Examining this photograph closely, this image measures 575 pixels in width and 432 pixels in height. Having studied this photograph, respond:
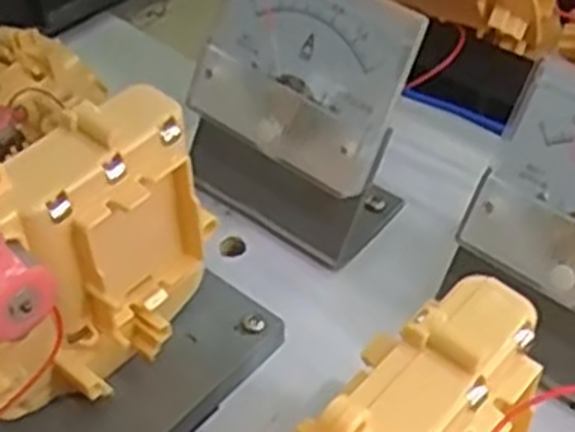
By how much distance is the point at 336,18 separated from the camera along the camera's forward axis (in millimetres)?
272

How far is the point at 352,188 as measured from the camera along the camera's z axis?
0.905 feet

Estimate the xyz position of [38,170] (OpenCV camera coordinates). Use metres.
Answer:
(-0.055, -0.010, 0.213)

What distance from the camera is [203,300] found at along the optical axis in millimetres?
274

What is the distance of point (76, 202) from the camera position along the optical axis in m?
0.21

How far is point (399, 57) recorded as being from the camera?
10.31 inches

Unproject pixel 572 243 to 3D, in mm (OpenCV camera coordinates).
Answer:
(75, 7, 246)

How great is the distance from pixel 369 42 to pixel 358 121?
2.2 centimetres

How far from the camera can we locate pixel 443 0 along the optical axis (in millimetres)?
343

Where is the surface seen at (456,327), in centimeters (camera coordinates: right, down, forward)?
(3.3, 2.2, 18.2)

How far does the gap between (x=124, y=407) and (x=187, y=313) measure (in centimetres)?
3.1

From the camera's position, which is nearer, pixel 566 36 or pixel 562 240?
pixel 562 240

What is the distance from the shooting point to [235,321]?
26.9 cm

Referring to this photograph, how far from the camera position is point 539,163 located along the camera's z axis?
249 millimetres

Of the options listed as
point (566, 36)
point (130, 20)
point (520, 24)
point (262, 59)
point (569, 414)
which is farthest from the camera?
point (130, 20)

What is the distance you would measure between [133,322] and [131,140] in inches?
2.17

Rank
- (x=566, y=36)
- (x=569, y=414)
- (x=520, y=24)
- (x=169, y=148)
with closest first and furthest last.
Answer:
1. (x=169, y=148)
2. (x=569, y=414)
3. (x=520, y=24)
4. (x=566, y=36)

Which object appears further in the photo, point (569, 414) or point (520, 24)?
point (520, 24)

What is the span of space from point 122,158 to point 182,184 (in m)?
0.02

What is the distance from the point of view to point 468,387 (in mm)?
176

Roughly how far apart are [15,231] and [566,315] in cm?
14.2

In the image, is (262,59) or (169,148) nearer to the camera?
(169,148)
